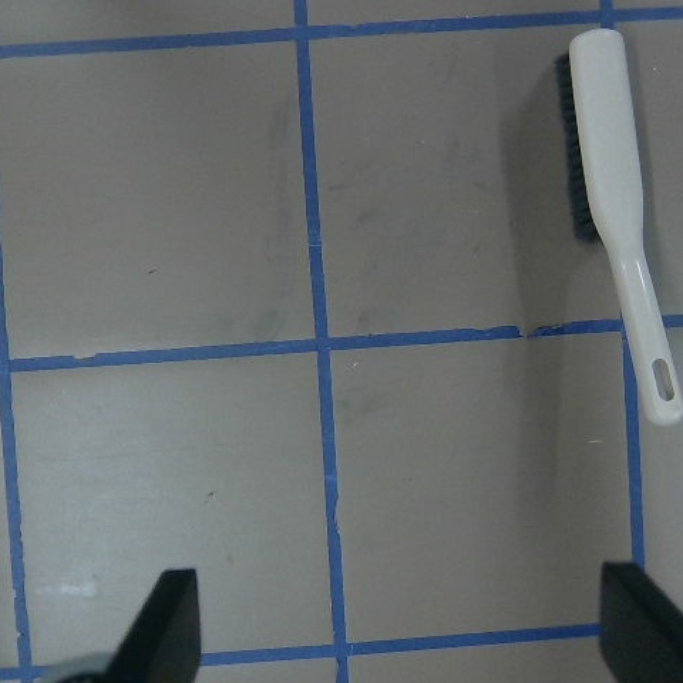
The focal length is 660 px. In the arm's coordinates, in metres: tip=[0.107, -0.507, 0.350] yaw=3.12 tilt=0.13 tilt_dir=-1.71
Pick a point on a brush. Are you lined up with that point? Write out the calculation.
Brush: at (592, 74)
Where the gripper would land: (358, 433)
Gap right in the image ≈ 0.166 m
Gap up in the image ≈ 0.253 m
Image right, in the arm's axes = (cos(yaw), sin(yaw)) = (cos(3.12), sin(3.12)) = (-1.000, 0.022)
Image up, in the arm's axes = (-sin(yaw), cos(yaw)) = (-0.022, -1.000)
Move = gap right · image right + gap up · image up = 0.166 · (-1.000, 0.022) + 0.253 · (-0.022, -1.000) = (-0.172, -0.249) m
New position = tip + move = (0.107, -0.507) + (-0.172, -0.249) = (-0.065, -0.756) m
Length of the move = √((-0.172)² + (-0.249)²) = 0.303 m
Lined up (within 0.02 m)? 0.303 ≥ 0.02, so no
